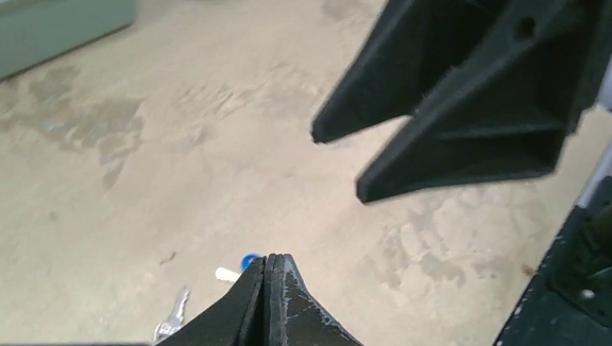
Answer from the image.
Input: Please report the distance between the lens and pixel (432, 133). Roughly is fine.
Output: 7 inches
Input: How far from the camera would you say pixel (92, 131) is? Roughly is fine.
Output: 18 inches
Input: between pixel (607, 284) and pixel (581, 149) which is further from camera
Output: Pixel (581, 149)
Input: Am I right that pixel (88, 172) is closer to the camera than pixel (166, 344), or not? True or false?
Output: False
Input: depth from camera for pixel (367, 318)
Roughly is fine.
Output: 16 inches
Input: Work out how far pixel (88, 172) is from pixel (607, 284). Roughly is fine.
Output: 21 inches
